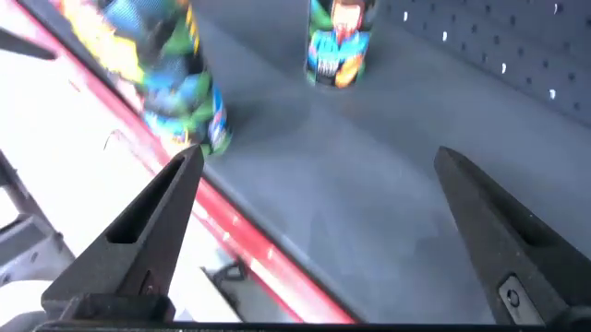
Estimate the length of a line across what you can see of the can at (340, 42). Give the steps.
Physical span ≈ 5.5 cm
Endpoints: (308, 41), (368, 44)
Apparent span = sqrt((368 - 308)^2 + (44 - 41)^2) = 60 px
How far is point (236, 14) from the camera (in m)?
0.384
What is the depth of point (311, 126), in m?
0.307
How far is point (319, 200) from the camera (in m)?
0.273
